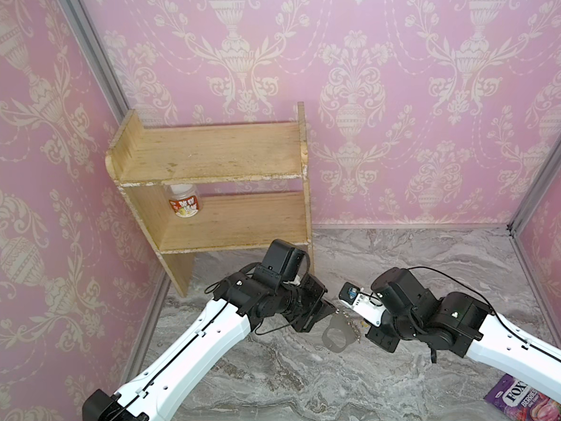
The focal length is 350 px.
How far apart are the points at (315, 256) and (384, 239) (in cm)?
24.7
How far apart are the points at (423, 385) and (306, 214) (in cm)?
51.0
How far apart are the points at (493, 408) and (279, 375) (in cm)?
52.5
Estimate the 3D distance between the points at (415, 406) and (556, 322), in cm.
53.7
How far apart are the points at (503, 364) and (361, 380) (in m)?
0.467
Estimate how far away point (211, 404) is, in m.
0.853
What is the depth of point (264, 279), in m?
0.582
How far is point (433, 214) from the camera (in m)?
1.241
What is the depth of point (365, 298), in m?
0.631
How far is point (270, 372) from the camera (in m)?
0.902
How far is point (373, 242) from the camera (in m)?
1.202
